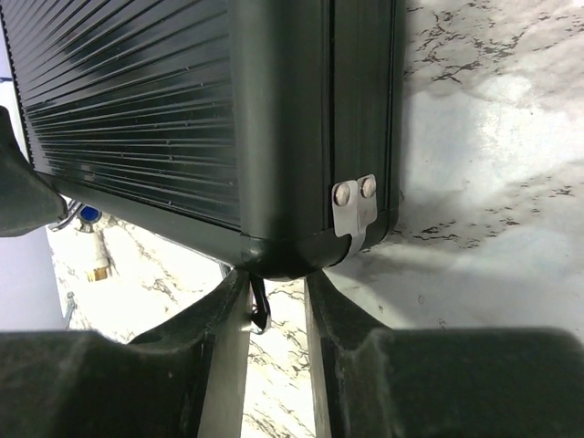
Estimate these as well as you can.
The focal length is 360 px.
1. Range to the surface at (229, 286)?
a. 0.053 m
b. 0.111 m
b
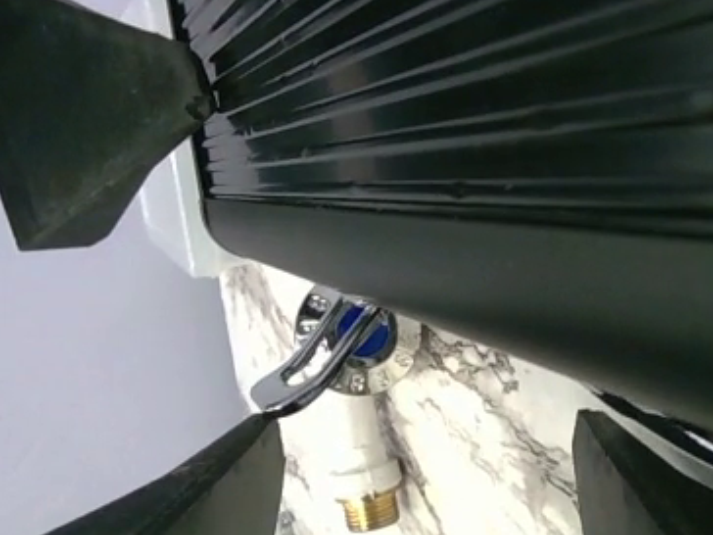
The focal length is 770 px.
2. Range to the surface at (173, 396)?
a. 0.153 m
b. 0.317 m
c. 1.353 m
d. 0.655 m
d
